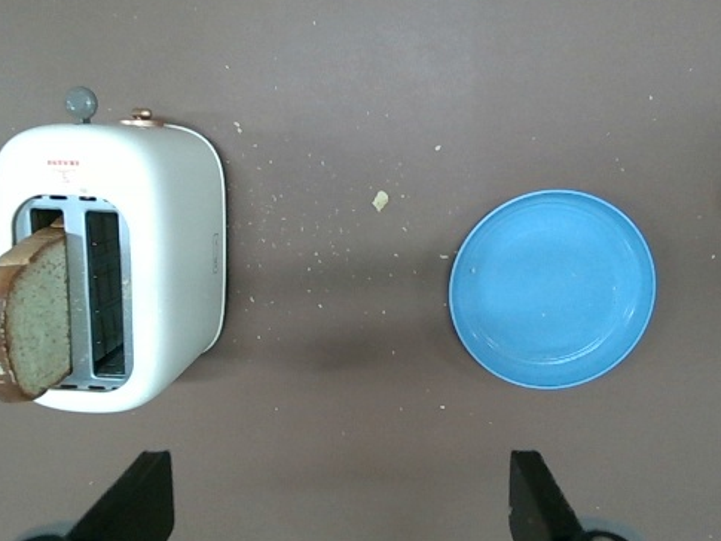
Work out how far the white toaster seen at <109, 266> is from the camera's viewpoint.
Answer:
Maybe 45.2 cm.
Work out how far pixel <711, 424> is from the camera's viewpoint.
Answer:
Maybe 59.5 cm.
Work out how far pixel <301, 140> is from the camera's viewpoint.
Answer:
Maybe 56.0 cm.
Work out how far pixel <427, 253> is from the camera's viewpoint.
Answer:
Maybe 57.6 cm.
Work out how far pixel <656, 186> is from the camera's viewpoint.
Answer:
Maybe 54.6 cm.
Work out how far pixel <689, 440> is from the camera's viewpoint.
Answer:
Maybe 60.1 cm.
